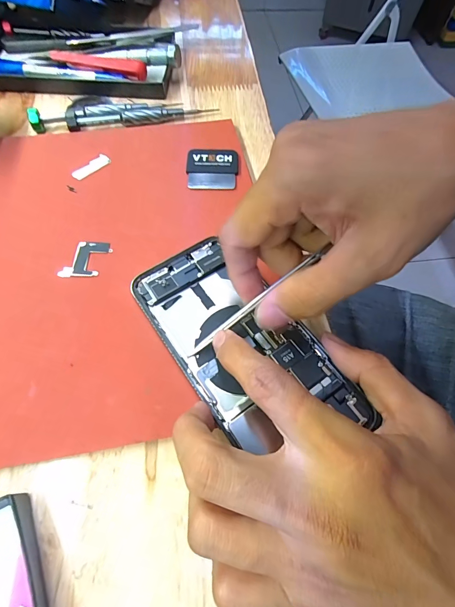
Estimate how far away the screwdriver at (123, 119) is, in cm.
28.0
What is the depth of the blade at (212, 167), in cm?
25.8
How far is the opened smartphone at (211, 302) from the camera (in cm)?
18.9
